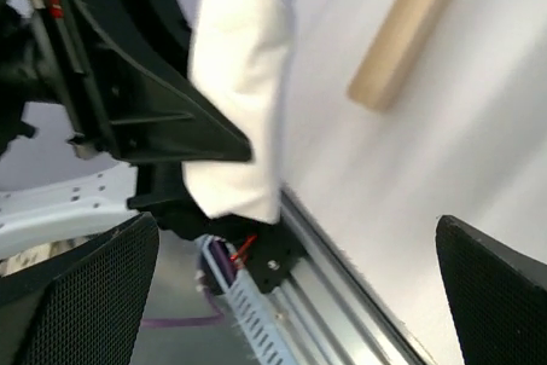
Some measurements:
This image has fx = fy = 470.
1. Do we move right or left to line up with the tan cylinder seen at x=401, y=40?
right
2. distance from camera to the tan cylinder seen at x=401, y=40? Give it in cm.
48.1
